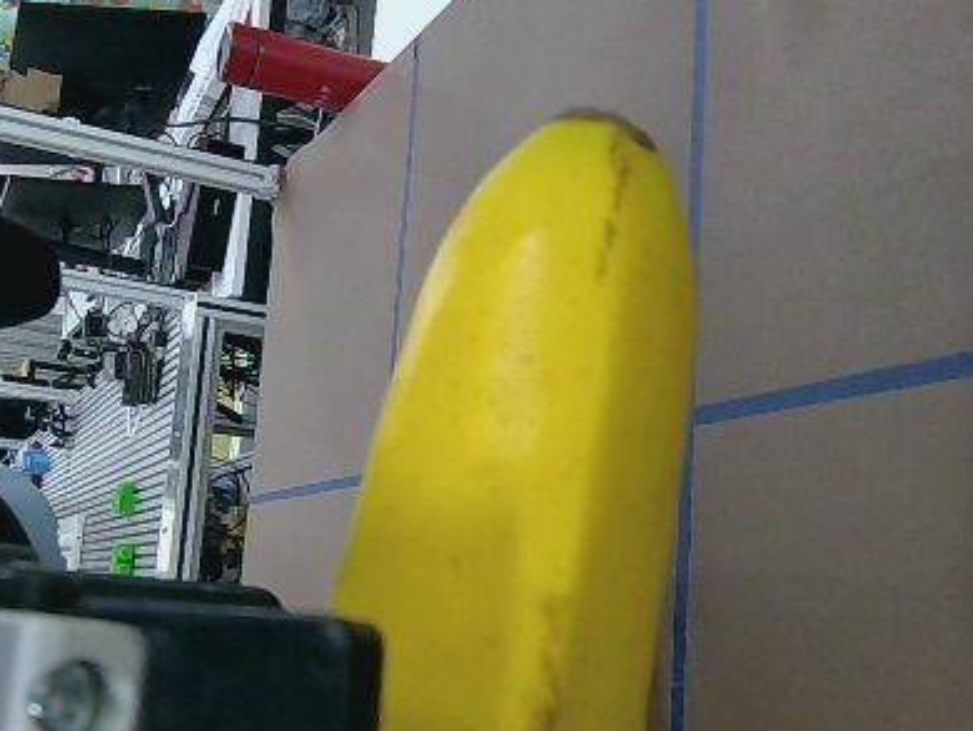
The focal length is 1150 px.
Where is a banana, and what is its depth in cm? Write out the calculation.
Position in the image: (507, 557)
Edges: (349, 553), (665, 596)
Span in the image = √((665 - 349)² + (596 - 553)²) = 319 px
Real span ≈ 3.9 cm
Distance = focal length · real span / span in the image = 1150 · 3.9 / 319 = 14.1 cm
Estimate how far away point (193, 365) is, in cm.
193.3
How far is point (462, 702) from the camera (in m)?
0.130
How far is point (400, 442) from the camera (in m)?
0.146
